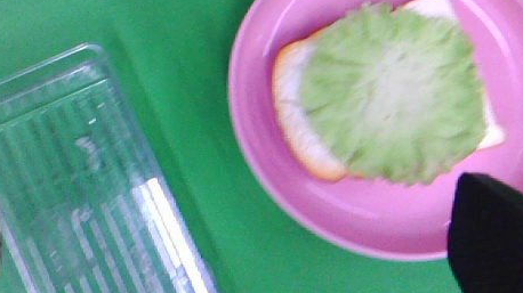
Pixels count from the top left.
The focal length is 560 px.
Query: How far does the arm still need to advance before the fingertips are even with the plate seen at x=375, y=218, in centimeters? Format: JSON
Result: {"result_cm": 20.6}
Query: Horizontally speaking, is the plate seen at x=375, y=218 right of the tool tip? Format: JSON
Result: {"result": true}
